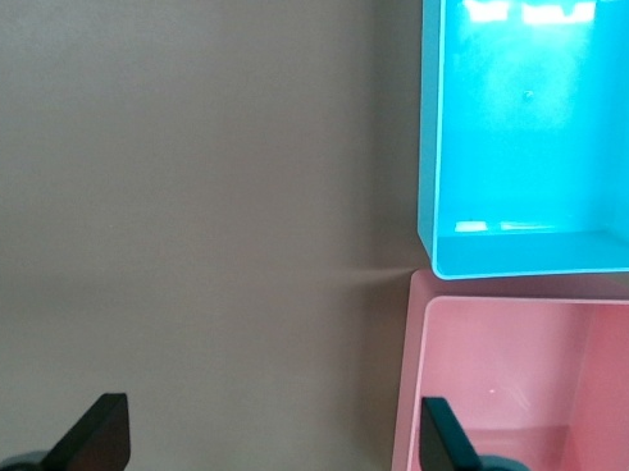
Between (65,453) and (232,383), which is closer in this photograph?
(65,453)

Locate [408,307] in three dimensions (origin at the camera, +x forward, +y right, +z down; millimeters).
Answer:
(564, 106, 82)

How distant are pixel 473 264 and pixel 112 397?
396mm

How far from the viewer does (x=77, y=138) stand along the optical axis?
49.3 cm

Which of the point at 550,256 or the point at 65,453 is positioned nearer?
the point at 65,453

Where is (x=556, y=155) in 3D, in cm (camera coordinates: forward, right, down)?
(52.3, 25.7, -8.5)

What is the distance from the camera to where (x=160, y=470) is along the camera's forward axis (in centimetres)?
61.4

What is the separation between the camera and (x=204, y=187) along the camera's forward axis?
1.678ft

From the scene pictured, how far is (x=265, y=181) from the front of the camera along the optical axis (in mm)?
512

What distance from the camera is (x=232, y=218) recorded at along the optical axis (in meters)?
0.52

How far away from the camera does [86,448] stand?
0.12 metres

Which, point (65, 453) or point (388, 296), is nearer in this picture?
point (65, 453)

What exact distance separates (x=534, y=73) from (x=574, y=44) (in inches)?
1.87

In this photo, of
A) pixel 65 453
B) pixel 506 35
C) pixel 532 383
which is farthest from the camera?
pixel 532 383

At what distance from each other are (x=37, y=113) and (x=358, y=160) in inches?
12.73

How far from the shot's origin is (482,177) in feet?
1.73

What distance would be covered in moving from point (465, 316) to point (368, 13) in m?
0.34

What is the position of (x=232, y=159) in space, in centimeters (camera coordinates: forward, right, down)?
(50.4, -8.4, -7.8)

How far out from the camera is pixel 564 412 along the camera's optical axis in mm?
607

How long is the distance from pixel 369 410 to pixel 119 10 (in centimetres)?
51.3

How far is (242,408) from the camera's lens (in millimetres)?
594

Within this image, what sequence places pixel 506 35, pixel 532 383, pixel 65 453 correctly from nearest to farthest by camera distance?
pixel 65 453 → pixel 506 35 → pixel 532 383

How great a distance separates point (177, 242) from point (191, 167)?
8.4 centimetres
